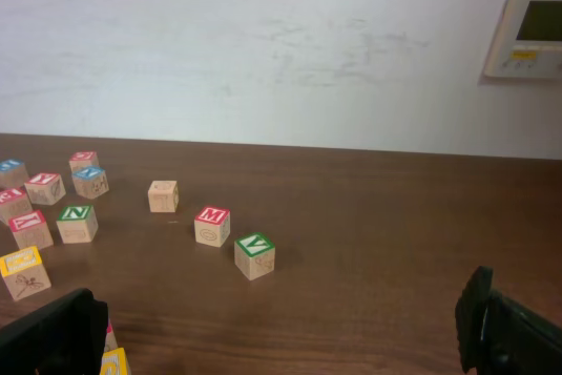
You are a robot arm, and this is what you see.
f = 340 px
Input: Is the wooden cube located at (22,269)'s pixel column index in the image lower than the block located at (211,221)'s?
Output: Yes.
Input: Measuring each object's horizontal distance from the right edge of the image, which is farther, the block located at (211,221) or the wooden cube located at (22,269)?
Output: The wooden cube.
